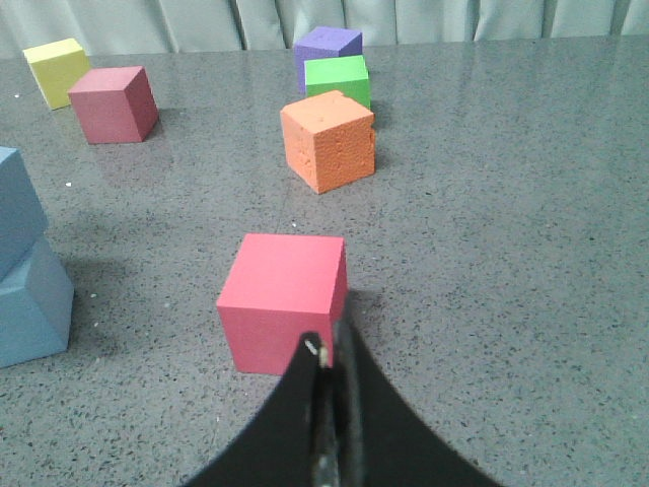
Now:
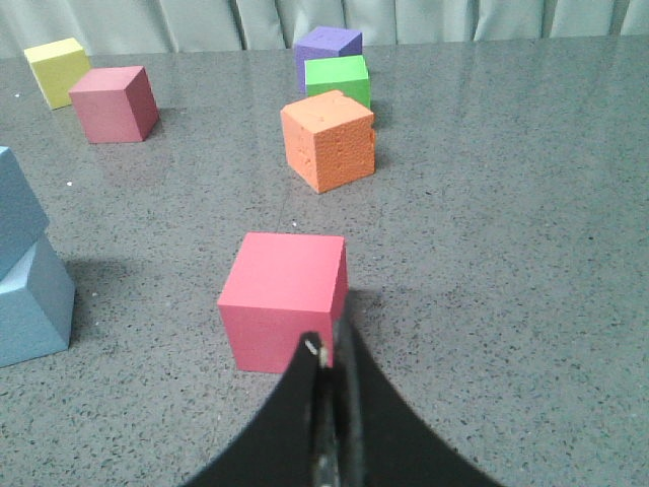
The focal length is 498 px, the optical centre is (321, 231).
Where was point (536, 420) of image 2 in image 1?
[537, 422]
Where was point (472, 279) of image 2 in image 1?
[472, 280]
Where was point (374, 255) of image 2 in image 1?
[374, 255]
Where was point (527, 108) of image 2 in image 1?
[528, 108]
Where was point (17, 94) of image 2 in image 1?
[16, 95]
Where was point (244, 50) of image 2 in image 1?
[244, 50]
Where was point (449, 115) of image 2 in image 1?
[449, 115]
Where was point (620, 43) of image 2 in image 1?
[620, 43]
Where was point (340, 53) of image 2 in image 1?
[340, 53]
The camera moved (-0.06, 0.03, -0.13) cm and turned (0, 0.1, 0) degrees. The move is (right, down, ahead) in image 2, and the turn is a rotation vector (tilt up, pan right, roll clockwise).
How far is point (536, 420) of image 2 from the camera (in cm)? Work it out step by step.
Match in image 1: (537, 422)
Lens distortion: small
With the camera's turn undone = (537, 422) rotated by (0, -0.1, 0) degrees = (536, 422)
Shift in y = 422 - 420 = 2 px, too small to triangulate
Depth ≈ 26.7 cm
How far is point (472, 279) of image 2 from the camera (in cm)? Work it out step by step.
Match in image 1: (472, 280)
Lens distortion: small
With the camera's turn undone = (472, 280) rotated by (0, -0.1, 0) degrees = (471, 280)
Shift in x = 471 - 472 = -1 px, too small to triangulate
Depth ≈ 34.8 cm
